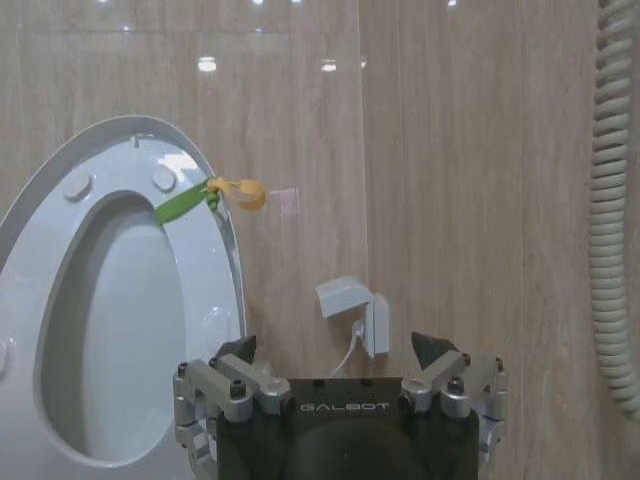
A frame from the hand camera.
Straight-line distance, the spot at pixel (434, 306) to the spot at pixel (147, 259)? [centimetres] 48.7 cm
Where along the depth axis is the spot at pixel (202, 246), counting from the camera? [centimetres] 51.3 cm
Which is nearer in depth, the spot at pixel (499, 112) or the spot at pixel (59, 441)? the spot at pixel (499, 112)
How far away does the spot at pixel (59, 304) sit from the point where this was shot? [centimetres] 49.2 cm
